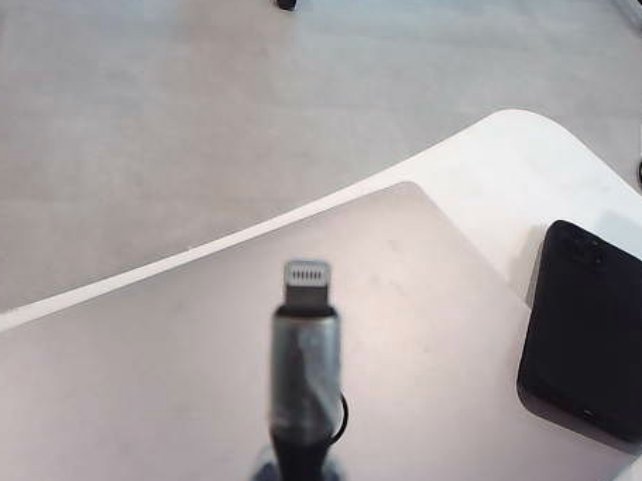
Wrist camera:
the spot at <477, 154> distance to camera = 52.2 centimetres
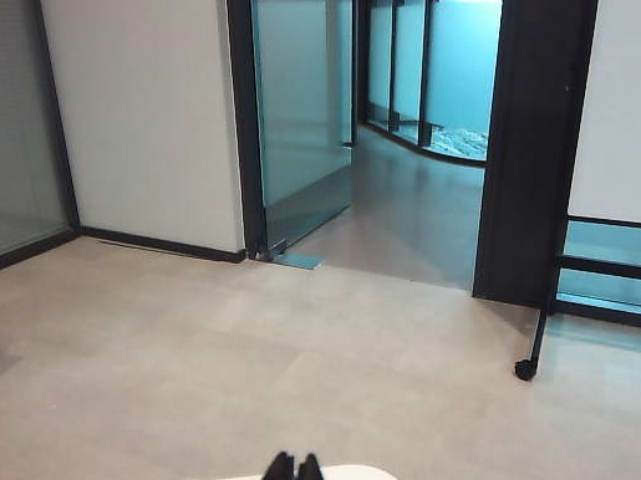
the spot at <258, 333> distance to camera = 201.9 centimetres
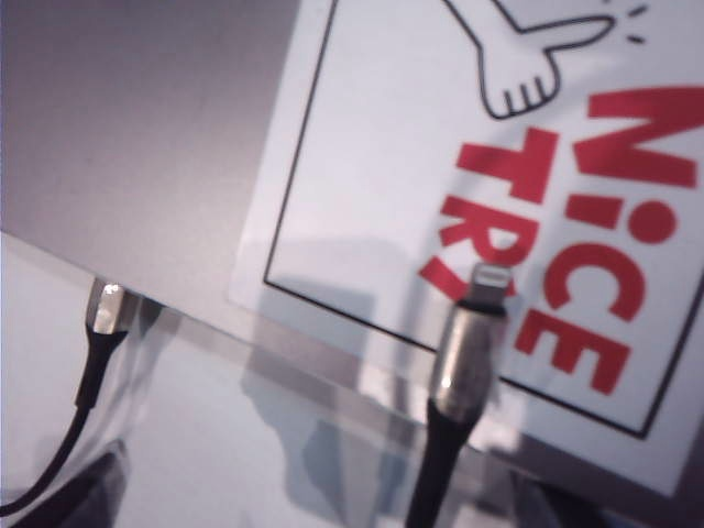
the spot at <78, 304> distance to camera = 16.3 centimetres
